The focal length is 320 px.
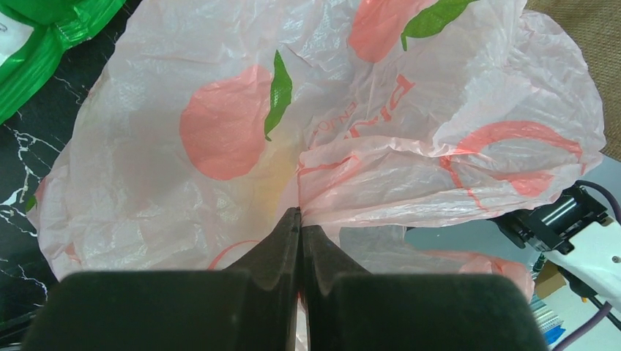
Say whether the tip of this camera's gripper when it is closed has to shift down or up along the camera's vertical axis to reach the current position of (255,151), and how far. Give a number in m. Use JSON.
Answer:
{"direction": "up", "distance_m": 0.034}

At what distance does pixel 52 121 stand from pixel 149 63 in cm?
11.9

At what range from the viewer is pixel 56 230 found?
0.173m

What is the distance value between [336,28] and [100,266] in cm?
19.3

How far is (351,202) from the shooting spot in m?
0.126

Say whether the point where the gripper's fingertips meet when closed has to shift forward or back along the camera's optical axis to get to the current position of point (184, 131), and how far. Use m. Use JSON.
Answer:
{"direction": "forward", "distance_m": 0.035}

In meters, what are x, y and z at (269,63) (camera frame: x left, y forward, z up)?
(0.021, 0.193, 0.070)

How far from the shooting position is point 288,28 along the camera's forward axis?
19.1cm

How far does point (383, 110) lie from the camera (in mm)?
141

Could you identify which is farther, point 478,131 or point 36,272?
point 36,272

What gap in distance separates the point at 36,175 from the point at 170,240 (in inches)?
6.14

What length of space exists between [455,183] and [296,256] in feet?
0.231

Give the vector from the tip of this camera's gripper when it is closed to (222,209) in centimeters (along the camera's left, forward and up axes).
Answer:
(4.6, 3.9, -0.1)

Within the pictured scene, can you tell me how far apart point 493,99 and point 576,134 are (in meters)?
0.044

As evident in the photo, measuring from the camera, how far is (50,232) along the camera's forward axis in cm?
17.3

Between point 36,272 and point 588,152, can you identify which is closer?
point 588,152

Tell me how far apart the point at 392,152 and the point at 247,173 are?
0.320ft

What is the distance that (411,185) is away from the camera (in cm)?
12.6

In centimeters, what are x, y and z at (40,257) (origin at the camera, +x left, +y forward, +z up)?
(24.6, 29.1, -7.4)

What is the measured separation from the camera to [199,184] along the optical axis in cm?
18.9

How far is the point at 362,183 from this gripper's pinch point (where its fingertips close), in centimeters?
3.7

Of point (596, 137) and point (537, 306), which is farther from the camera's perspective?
point (537, 306)

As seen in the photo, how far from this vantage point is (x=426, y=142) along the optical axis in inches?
4.99

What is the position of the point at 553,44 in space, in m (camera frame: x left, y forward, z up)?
(-0.121, 0.152, 0.066)

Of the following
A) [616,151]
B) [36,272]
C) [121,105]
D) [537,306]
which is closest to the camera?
[121,105]

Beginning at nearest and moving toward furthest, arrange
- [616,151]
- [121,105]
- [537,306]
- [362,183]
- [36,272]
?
1. [362,183]
2. [121,105]
3. [616,151]
4. [36,272]
5. [537,306]

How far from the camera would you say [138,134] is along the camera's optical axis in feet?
0.581
